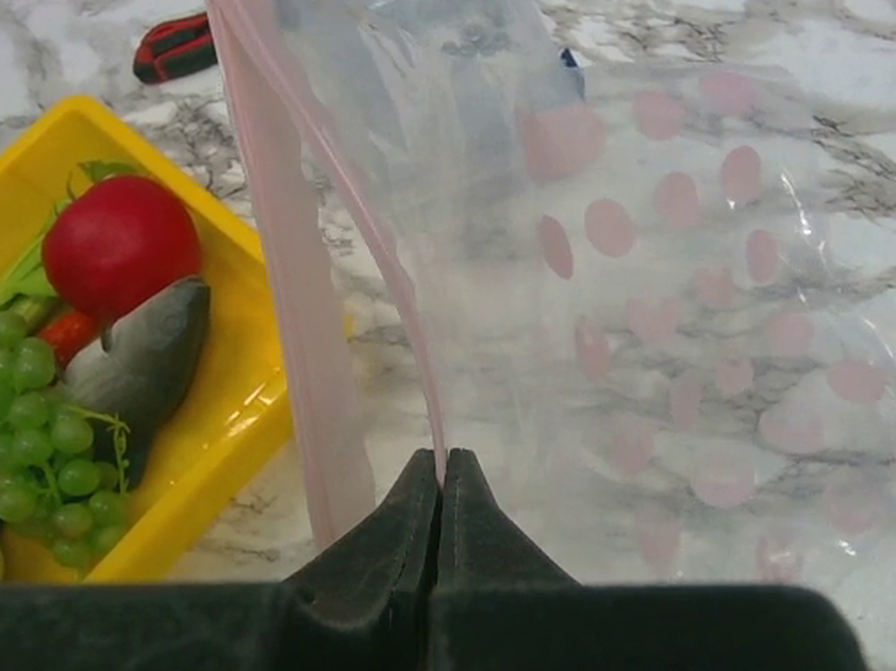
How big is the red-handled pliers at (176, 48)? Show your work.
True size ≈ 5.5 cm
Edge pixels: (135, 58), (211, 40)
Apparent size = √((211 − 135)² + (58 − 40)²) = 78 px
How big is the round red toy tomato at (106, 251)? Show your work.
True size ≈ 8.0 cm
Edge pixels: (52, 282), (184, 207)
Apparent size = √((184 − 52)² + (282 − 207)²) = 152 px
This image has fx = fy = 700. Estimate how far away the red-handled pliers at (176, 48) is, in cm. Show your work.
Distance from the camera = focal length × true size / apparent size = 700 × 5.5 / 78 = 49.4 cm
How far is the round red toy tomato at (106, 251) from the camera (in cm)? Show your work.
Distance from the camera = focal length × true size / apparent size = 700 × 8.0 / 152 = 36.8 cm
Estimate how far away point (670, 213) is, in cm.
39.8
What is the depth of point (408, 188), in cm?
40.2
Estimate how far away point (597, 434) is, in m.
0.364
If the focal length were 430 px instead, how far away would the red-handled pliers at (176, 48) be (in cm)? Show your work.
Distance from the camera = focal length × true size / apparent size = 430 × 5.5 / 78 = 30.3 cm
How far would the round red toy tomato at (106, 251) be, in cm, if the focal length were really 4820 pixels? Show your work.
Distance from the camera = focal length × true size / apparent size = 4820 × 8.0 / 152 = 253.7 cm
